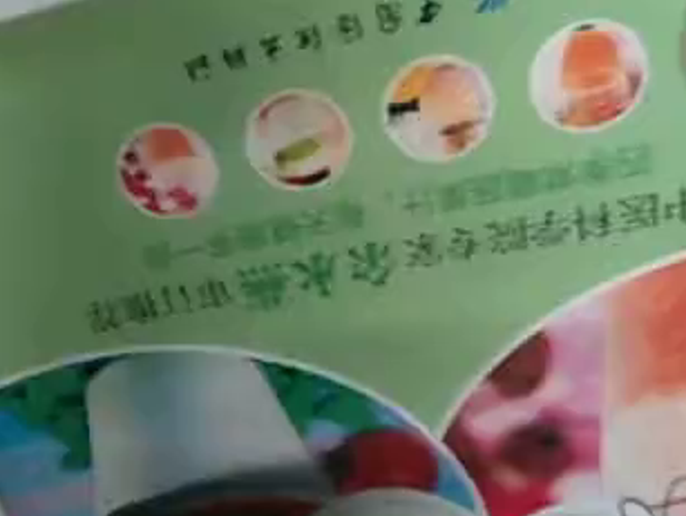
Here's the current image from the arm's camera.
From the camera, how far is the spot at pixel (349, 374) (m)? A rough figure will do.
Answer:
About 0.15 metres.
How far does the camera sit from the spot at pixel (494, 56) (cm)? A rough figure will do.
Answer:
About 13 centimetres.
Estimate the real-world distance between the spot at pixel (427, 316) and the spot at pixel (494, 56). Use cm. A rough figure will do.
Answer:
About 4 centimetres.
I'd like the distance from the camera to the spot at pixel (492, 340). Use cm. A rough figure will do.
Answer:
About 15 centimetres.
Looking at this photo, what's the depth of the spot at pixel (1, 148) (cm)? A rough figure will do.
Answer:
About 13 centimetres.
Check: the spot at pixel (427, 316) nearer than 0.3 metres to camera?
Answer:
Yep.
